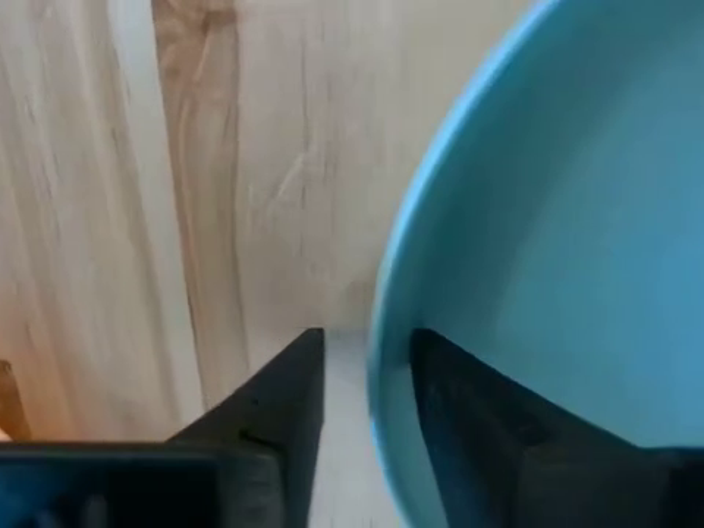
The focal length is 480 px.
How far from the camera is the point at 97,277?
102 millimetres

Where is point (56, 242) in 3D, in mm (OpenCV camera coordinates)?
(-63, -5, 99)

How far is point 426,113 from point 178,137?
5.0 centimetres

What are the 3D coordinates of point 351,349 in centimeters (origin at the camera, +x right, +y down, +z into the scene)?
(0.0, 2.0, 11.3)

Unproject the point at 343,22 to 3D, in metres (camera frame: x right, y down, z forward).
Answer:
(-0.002, -0.045, 0.089)

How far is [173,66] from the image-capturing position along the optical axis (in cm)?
8.9

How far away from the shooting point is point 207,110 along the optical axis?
0.302 feet

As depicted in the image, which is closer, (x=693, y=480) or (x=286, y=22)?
(x=693, y=480)

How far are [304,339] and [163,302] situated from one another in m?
0.034

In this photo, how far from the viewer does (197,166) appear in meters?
0.095

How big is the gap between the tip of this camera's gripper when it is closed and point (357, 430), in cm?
2.5

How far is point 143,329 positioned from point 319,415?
47 millimetres

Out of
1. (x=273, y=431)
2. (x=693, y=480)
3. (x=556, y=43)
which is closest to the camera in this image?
(x=693, y=480)

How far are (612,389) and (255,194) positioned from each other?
0.313ft

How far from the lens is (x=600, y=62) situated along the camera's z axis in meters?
0.087

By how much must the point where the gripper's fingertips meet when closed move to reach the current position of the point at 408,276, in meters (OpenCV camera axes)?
(0.006, -0.017, -0.014)

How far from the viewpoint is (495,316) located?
0.106 meters

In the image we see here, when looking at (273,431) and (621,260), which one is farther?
(621,260)

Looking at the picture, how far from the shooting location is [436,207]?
0.301 feet

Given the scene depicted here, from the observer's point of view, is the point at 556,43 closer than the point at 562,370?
Yes

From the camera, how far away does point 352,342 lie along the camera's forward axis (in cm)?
11.2

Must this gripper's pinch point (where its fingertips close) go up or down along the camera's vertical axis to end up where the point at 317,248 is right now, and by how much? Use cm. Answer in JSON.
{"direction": "up", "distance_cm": 2.3}

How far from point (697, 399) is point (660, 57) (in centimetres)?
8.2

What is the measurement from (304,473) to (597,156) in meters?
0.080

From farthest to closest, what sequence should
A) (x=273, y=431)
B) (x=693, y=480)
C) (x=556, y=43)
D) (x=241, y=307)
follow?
1. (x=241, y=307)
2. (x=556, y=43)
3. (x=273, y=431)
4. (x=693, y=480)

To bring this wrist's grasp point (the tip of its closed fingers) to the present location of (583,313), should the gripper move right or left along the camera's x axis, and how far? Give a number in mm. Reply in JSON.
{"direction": "right", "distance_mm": 46}

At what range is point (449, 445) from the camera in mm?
83
